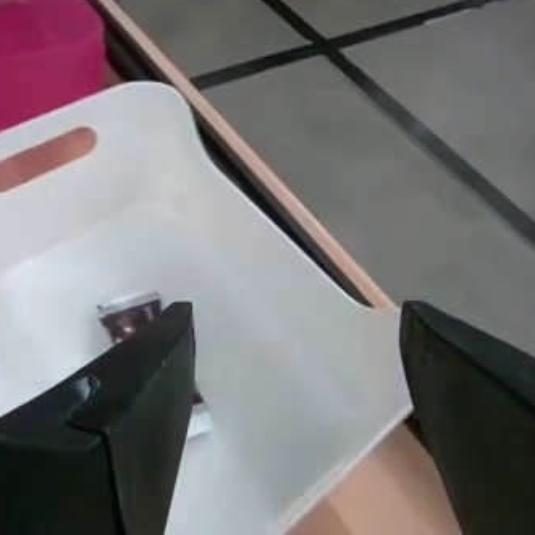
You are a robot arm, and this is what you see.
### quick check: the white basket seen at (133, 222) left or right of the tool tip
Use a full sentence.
Relative to my fingers, the white basket seen at (133, 222) is on my left.

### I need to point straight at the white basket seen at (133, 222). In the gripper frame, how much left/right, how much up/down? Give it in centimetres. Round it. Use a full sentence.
Aligning the claw with the white basket seen at (133, 222) in the tool frame takes 8 centimetres left and 4 centimetres down.

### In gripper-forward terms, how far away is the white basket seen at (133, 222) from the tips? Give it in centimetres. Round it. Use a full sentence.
The gripper's remaining advance to be level with the white basket seen at (133, 222) is 19 centimetres.

